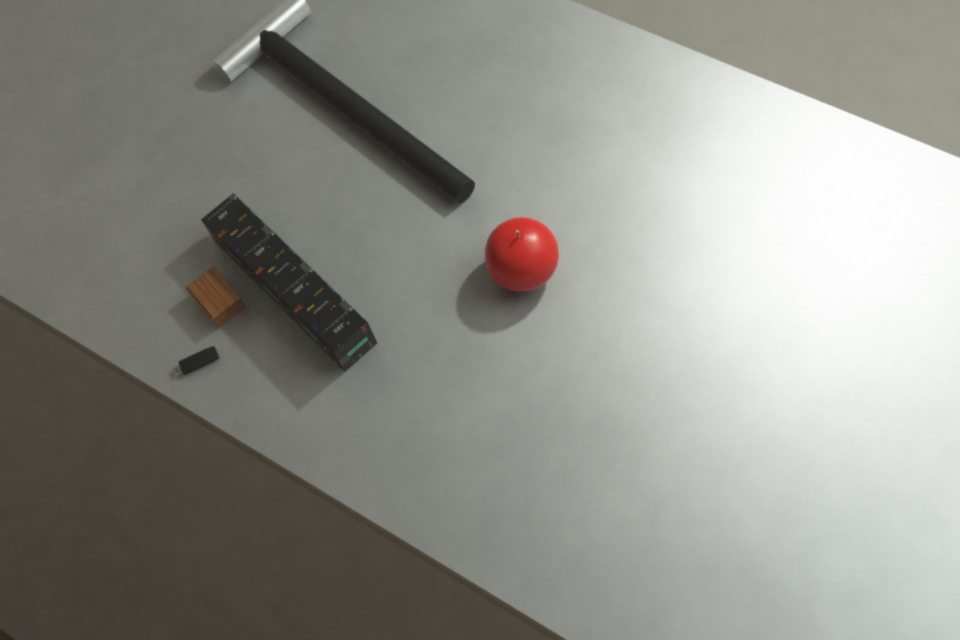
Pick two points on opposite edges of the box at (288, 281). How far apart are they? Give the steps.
Physical size ≈ 4.2 cm
Opposite edges: (271, 298), (306, 264)
Size in the image = √((306 - 271)² + (298 - 264)²) = 49 px
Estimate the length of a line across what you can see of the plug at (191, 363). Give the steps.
Physical size ≈ 4.1 cm
Opposite edges: (174, 371), (216, 352)
Size in the image = √((216 - 174)² + (371 - 352)²) = 46 px
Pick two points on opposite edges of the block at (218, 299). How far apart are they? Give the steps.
Physical size ≈ 4.8 cm
Opposite edges: (199, 277), (233, 316)
Size in the image = √((233 - 199)² + (316 - 277)²) = 52 px
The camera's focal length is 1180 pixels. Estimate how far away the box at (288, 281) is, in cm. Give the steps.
Distance from the camera = focal length · physical size / size in the image = 1180 · 4.2 / 49 = 101.1 cm
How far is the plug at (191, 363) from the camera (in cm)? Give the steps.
Distance from the camera = focal length · physical size / size in the image = 1180 · 4.1 / 46 = 105.2 cm
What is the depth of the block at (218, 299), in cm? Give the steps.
Distance from the camera = focal length · physical size / size in the image = 1180 · 4.8 / 52 = 108.9 cm
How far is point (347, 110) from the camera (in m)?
1.124
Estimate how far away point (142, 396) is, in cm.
174.2
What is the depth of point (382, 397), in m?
1.013
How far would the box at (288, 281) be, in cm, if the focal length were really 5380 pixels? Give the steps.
Distance from the camera = focal length · physical size / size in the image = 5380 · 4.2 / 49 = 461.1 cm
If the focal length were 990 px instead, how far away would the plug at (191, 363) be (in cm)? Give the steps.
Distance from the camera = focal length · physical size / size in the image = 990 · 4.1 / 46 = 88.2 cm
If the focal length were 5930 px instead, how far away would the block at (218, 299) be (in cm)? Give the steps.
Distance from the camera = focal length · physical size / size in the image = 5930 · 4.8 / 52 = 547.4 cm
